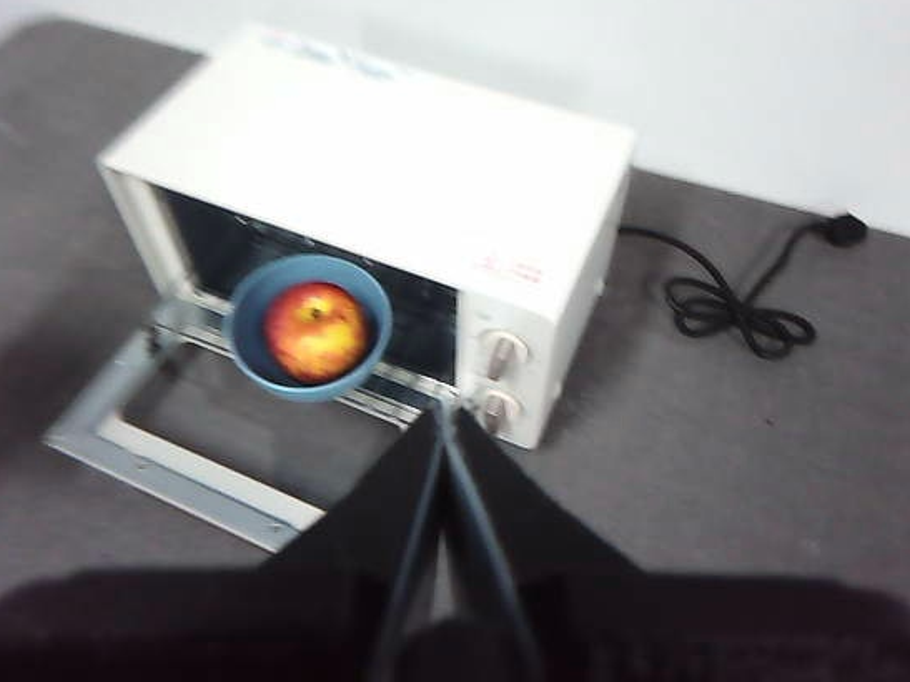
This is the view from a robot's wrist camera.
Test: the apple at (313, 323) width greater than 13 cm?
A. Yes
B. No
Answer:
B
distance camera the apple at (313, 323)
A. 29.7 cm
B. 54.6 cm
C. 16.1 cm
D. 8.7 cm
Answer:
B
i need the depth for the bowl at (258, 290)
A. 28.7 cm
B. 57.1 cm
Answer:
B
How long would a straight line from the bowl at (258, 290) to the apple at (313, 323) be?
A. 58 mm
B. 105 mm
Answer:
A
